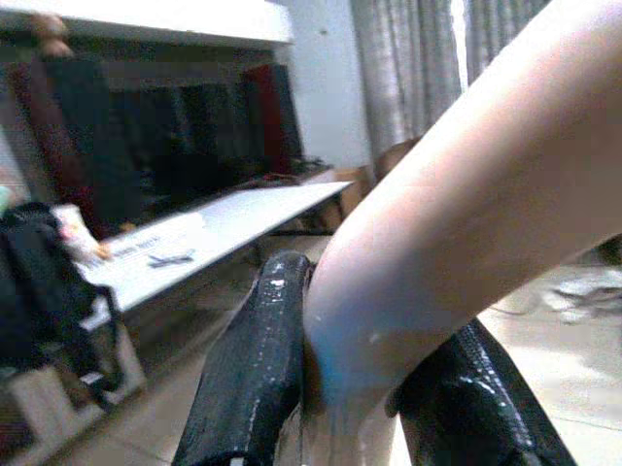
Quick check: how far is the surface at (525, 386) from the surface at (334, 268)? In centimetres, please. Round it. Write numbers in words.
three centimetres

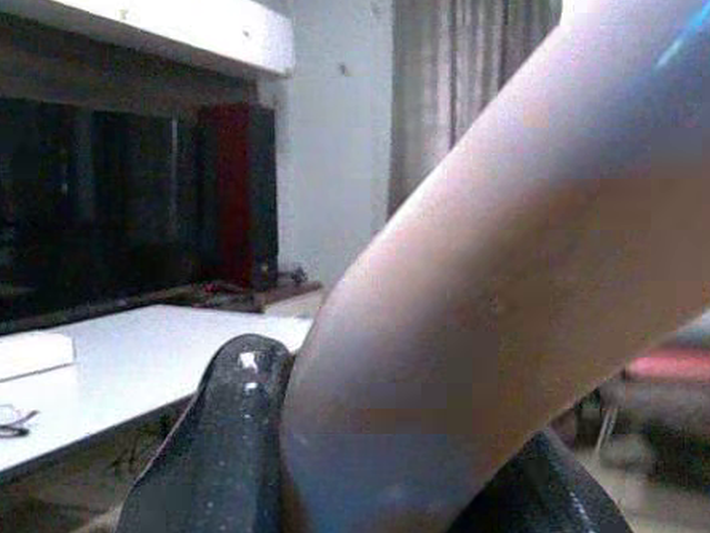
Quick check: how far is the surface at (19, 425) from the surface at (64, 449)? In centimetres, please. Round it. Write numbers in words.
twelve centimetres

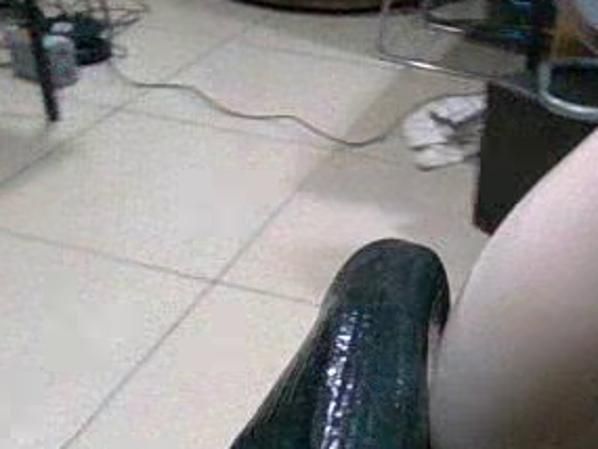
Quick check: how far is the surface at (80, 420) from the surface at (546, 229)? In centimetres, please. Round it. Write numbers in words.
one hundred fourteen centimetres

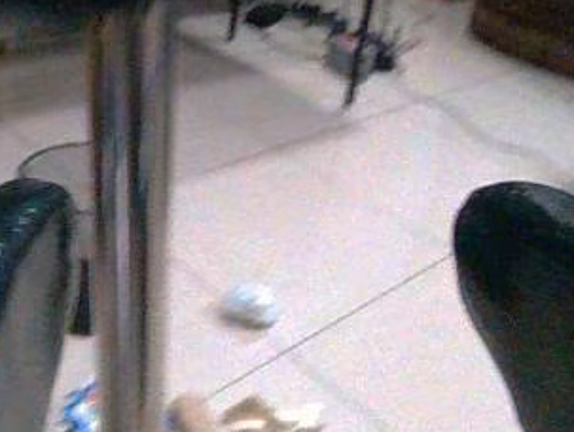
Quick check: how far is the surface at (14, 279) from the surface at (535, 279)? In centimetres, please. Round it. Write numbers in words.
five centimetres

